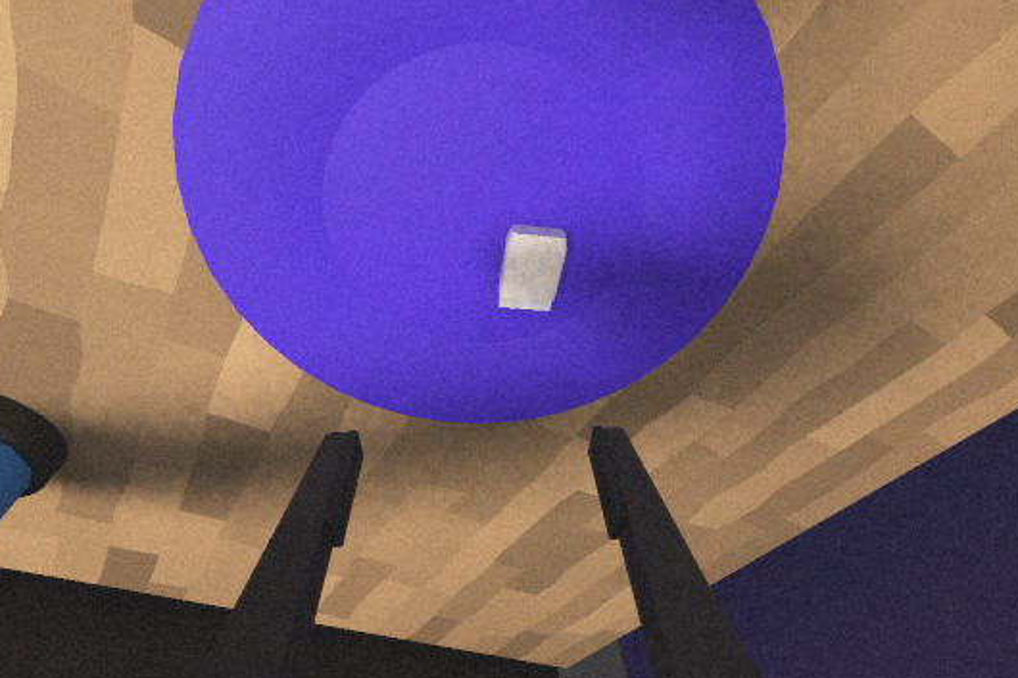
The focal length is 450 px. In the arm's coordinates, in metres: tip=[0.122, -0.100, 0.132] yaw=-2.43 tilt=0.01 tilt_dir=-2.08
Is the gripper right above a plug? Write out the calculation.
Plug: pixel (531, 267)
Going straight down, the gripper lands at: (473, 236)
Error right in the image: about 0.028 m
Error up in the image: about -0.011 m
Image right, in the arm's axes = (cos(yaw), sin(yaw)) = (cos(-2.43), sin(-2.43)) = (-0.757, -0.653)
Image up, in the arm's axes = (-sin(yaw), cos(yaw)) = (0.653, -0.757)
Move = error right * image right + error up * image up = 0.028 * (-0.757, -0.653) + (-0.011) * (0.653, -0.757) = (-0.028, -0.010) m
New position = tip + move = (0.122, -0.100) + (-0.028, -0.010) = (0.094, -0.110) m
Distance to move = sqrt((-0.028)^2 + (-0.010)^2) = 0.030 m
Lined up (within 0.02 m)? 0.030 >= 0.02, so no
